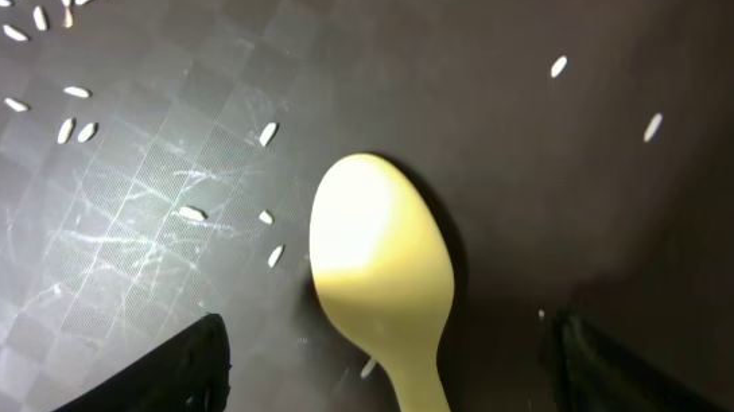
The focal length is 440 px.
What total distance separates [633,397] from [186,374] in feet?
0.236

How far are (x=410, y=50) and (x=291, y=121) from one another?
36 millimetres

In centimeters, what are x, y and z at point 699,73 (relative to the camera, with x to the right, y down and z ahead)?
(8.4, -3.3, 10.5)

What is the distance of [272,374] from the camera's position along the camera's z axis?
0.406 feet

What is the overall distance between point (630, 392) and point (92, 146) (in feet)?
0.436

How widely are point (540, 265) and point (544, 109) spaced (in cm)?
4.1

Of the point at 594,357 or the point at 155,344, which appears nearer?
the point at 594,357

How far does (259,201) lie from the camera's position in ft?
0.385

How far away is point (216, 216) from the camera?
0.389ft

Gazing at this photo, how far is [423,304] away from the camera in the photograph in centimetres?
11.2

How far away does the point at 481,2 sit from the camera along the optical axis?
0.350 ft

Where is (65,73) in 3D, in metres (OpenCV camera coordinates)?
(-0.080, -0.035, 0.116)

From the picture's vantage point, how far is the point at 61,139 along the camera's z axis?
119 millimetres

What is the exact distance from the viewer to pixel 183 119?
0.116 m

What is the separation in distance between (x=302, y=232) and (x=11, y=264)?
8.3 cm

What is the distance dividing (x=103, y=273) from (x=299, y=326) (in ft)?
0.186

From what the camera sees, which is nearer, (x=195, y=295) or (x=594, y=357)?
(x=594, y=357)

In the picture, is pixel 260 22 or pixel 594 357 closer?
pixel 594 357

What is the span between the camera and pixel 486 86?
10.9 cm

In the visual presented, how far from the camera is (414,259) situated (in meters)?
0.110

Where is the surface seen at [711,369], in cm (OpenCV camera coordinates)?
(9.3, 4.4, 11.5)
